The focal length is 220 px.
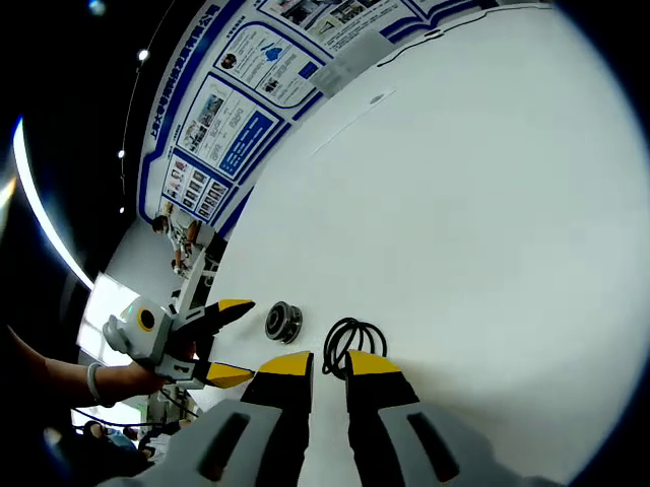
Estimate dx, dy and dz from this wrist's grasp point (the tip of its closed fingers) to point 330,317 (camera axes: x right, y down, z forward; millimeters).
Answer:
(-3, -4, 54)

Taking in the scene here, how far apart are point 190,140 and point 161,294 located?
2860 millimetres

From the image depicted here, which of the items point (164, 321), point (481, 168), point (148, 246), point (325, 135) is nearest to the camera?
point (481, 168)

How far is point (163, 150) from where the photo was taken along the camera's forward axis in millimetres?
2104

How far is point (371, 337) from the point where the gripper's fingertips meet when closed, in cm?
2.8

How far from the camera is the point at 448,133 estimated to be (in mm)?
172

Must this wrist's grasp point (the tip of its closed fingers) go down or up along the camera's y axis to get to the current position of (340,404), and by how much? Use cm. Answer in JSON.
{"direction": "down", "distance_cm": 4.8}

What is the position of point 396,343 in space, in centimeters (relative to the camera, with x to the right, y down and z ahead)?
(4.3, 5.9, 12.3)

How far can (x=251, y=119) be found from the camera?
1916 mm

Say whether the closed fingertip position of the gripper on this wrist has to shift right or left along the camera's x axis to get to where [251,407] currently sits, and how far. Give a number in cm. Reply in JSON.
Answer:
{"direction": "left", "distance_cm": 2.9}

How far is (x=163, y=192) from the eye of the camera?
2710 millimetres

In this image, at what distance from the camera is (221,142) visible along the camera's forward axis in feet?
6.962

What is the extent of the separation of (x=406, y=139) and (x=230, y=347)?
40.5 cm

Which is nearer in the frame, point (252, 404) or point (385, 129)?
point (252, 404)

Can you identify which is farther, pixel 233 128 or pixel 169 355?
pixel 233 128

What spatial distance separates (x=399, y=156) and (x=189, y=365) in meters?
0.332

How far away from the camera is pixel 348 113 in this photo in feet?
1.524

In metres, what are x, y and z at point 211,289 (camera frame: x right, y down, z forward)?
(-0.388, 0.130, 0.631)

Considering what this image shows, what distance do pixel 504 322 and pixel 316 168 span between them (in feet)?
1.306

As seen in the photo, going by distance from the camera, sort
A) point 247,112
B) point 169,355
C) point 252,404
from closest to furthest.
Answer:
point 252,404 → point 169,355 → point 247,112

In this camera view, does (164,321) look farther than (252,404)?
Yes

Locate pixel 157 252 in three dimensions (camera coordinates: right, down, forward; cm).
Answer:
(-334.5, 3.1, 323.6)

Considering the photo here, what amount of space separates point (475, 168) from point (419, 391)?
0.534 ft

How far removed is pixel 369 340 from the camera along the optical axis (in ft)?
0.454

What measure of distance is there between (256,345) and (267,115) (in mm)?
2340

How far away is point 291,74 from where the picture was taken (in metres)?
1.531

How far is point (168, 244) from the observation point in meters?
3.400
